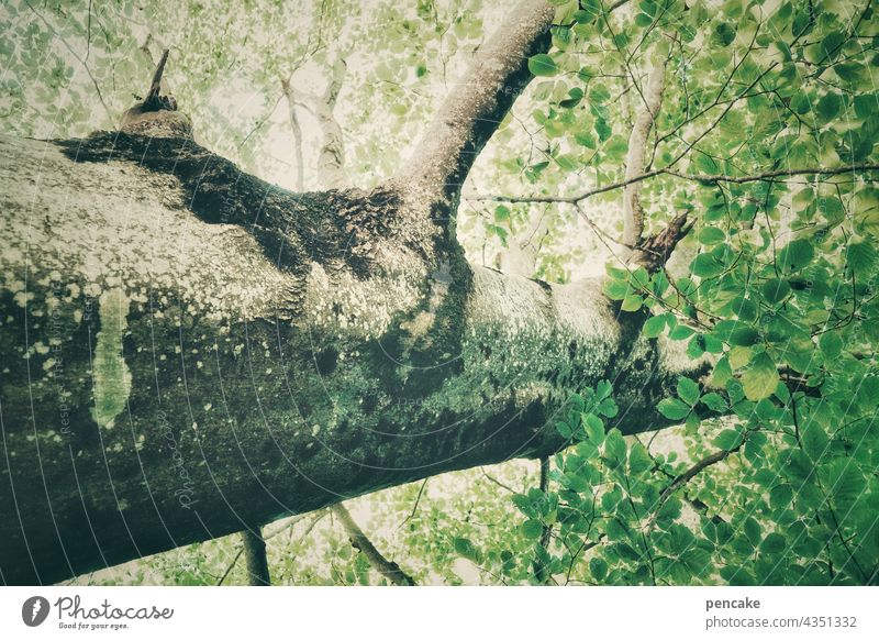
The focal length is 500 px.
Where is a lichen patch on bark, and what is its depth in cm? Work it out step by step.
Pixel: (111, 360)
Edge pixels: (108, 428), (114, 289)
Size in the image = √((114 − 108)² + (428 − 289)²) = 139 px
Physical size ≈ 15.5 cm
Depth = focal length × physical size / size in the image = 500 × 15.5 / 139 = 55.8 cm
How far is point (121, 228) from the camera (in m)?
0.61
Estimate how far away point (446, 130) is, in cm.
92.6
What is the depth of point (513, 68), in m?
0.96
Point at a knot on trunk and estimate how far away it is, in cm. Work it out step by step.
Pixel: (157, 112)
Edge pixels: (158, 136), (165, 50)
Size in the image = √((165 − 158)² + (136 − 50)²) = 86 px
Physical size ≈ 14.2 cm
Depth = focal length × physical size / size in the image = 500 × 14.2 / 86 = 82.6 cm
